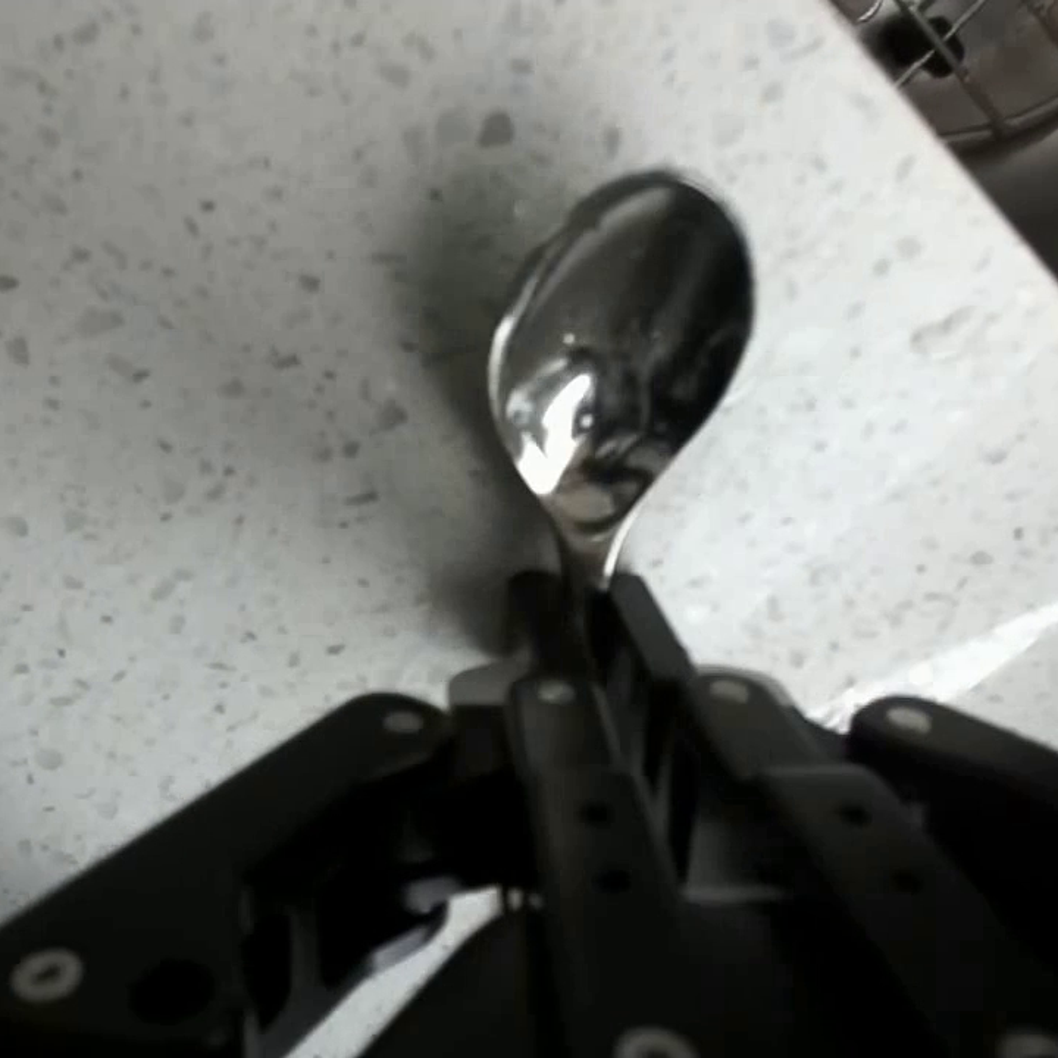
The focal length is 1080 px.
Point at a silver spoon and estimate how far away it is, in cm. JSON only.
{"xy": [629, 331], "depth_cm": 13.3}
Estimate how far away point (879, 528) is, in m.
0.165
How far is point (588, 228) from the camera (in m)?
0.136
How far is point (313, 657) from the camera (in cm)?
17.2
